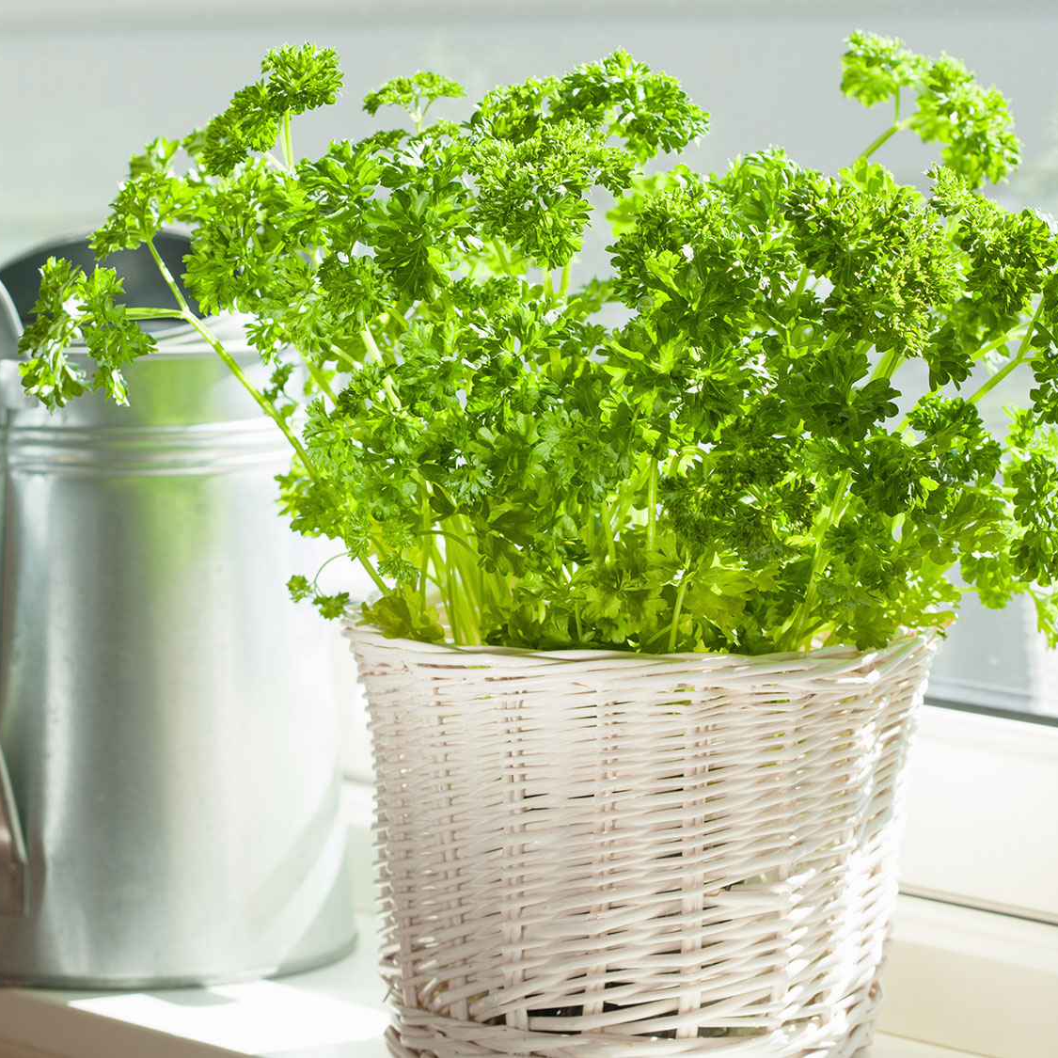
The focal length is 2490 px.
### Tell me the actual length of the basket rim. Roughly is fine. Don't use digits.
fourteen centimetres

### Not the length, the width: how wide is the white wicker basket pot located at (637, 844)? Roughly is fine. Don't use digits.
thirteen centimetres

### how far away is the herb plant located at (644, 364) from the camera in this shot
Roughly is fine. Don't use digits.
fifty-six centimetres

